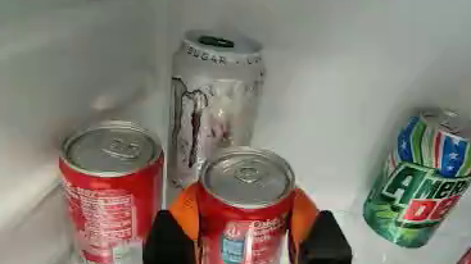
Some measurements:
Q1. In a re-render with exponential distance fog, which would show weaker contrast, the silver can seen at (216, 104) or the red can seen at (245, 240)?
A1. the silver can

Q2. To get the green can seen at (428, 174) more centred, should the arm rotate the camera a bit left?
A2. no

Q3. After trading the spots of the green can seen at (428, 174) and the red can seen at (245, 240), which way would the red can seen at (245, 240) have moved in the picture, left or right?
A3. right

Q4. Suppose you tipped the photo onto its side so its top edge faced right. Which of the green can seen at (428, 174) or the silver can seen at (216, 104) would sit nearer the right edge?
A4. the silver can

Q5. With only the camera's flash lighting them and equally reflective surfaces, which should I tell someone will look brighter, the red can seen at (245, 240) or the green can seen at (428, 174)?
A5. the red can

